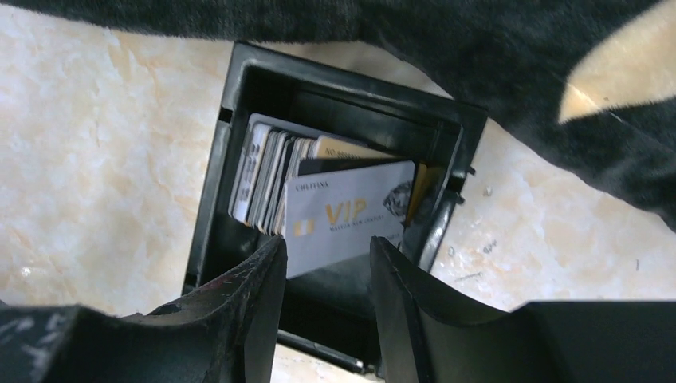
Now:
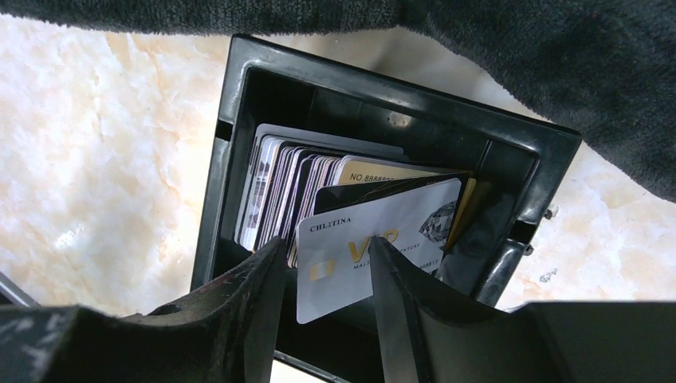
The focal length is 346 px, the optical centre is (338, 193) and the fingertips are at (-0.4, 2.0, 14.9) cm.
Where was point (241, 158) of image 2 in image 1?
[236, 141]
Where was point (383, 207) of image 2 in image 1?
[353, 178]
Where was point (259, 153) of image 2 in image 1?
[251, 137]
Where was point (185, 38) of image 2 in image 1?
[181, 55]
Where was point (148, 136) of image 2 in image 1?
[143, 140]
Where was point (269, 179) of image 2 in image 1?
[259, 158]
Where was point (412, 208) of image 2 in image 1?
[376, 182]
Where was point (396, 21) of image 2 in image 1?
[357, 36]
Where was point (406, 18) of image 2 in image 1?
[364, 34]
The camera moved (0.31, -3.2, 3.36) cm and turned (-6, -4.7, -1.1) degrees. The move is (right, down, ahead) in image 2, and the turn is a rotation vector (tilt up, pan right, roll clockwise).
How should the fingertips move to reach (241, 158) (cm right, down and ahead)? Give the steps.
Same point in image 1: (236, 141)
Lens distortion: small
Without the rotation = (236, 141) rotated by (6, 4.7, 1.1) degrees = (266, 103)
Parallax in y = 103 − 158 = -55 px
Pixels from centre = 103 − 193 = -90 px
Depth = (focal length × move down − pixels from centre × move ahead) / parallax = (346 × (-3.2) − (-90) × 3.36) / (-55) = (-1107.2 − (-302.4)) / (-55) = -804.8 / (-55) = 14.6 cm
Right of the camera = (x − centre x) × depth / focal length = (241 − 338) × 14.6 / 346 = -4.1 cm
Down from the camera = (y − centre y) × depth / focal length = (158 − 193) × 14.6 / 346 = -1.5 cm
From the fingertips = (right, down, depth) − fingertips = (-4.1, -1.5, 14.6) − (-0.4, 2.0, 14.9) = (-3.7, -3.5, -0.3) cm
Between the fingers? no
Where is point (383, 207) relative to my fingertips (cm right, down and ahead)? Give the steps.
Same point in image 1: (353, 178)
Lens distortion: small
Without the rotation = (353, 178) rotated by (6, 4.7, 1.1) degrees = (383, 142)
Parallax in y = 142 − 207 = -65 px
Pixels from centre = 142 − 193 = -51 px
Depth = (focal length × move down − pixels from centre × move ahead) / parallax = (346 × (-3.2) − (-51) × 3.36) / (-65) = (-1107.2 − (-171.36)) / (-65) = -935.84 / (-65) = 14.4 cm
Right of the camera = (x − centre x) × depth / focal length = (383 − 338) × 14.4 / 346 = 1.9 cm
Down from the camera = (y − centre y) × depth / focal length = (207 − 193) × 14.4 / 346 = 0.6 cm
From the fingertips = (right, down, depth) − fingertips = (1.9, 0.6, 14.4) − (-0.4, 2.0, 14.9) = (2.3, -1.4, -0.5) cm
Between the fingers? maybe
